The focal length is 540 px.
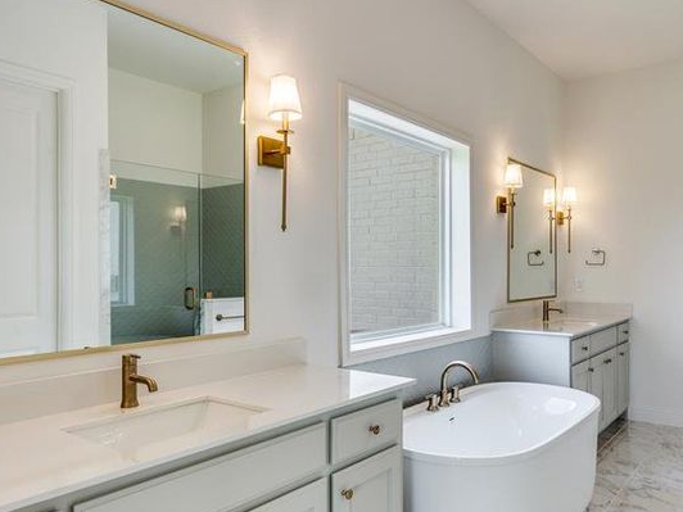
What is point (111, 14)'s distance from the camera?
1713mm

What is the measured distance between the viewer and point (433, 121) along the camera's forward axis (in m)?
3.01

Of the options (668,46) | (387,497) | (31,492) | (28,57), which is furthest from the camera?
(668,46)

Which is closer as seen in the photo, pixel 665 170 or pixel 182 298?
pixel 182 298

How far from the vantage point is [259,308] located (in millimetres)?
2096

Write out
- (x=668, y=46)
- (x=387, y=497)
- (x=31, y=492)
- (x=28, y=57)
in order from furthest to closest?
(x=668, y=46) > (x=387, y=497) > (x=28, y=57) > (x=31, y=492)

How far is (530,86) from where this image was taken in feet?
13.4

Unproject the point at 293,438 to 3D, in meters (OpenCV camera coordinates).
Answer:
(-0.12, 0.49, 1.50)

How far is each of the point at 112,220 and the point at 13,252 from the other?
11.0 inches

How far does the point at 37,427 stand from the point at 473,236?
8.32 feet

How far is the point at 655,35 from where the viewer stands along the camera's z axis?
12.1 feet

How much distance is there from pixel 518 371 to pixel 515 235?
968 mm

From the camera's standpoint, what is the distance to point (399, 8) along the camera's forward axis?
2793 millimetres

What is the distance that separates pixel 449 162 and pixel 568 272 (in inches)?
76.5

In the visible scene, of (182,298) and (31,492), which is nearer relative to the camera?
(31,492)

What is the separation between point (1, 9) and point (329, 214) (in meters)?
1.28

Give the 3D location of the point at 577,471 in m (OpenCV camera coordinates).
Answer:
(1.11, 1.01, 2.45)

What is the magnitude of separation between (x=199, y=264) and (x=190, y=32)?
0.78 meters

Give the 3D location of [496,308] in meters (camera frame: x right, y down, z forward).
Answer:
(1.06, 0.36, 3.59)

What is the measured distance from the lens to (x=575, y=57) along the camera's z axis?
4.13m

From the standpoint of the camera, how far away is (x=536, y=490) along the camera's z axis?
2.13 m

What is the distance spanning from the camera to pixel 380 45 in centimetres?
267
